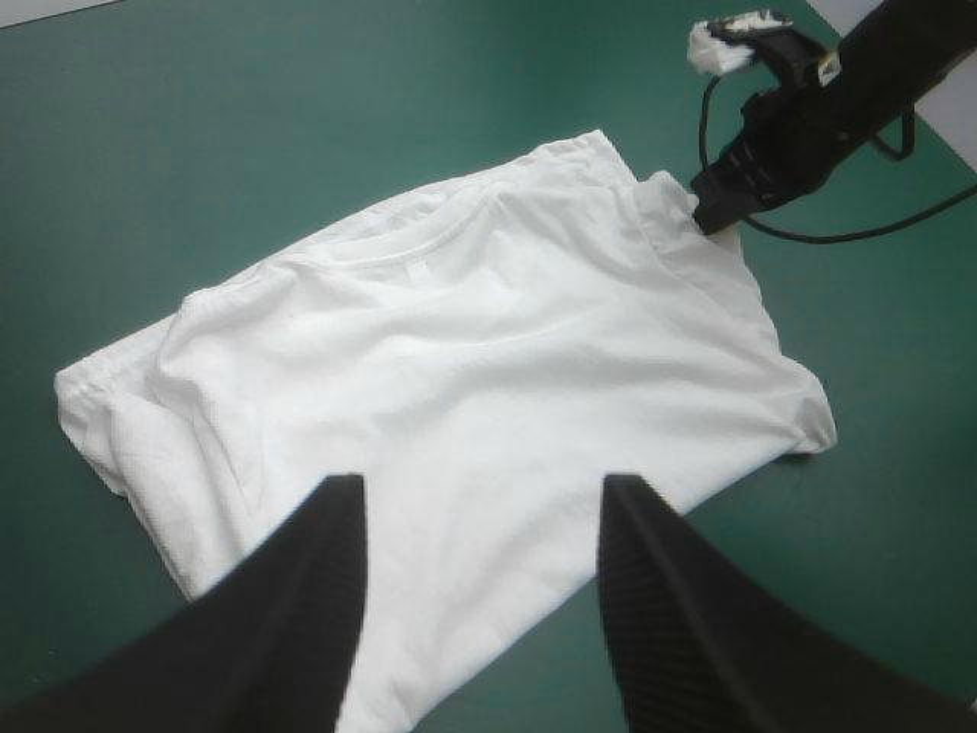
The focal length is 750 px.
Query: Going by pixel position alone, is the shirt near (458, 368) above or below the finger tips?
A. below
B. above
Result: B
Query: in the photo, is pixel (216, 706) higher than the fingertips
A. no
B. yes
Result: A
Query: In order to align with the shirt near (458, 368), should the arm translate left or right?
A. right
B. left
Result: B
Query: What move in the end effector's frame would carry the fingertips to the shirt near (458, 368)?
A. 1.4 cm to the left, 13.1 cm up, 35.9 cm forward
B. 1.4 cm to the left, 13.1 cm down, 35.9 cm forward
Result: B
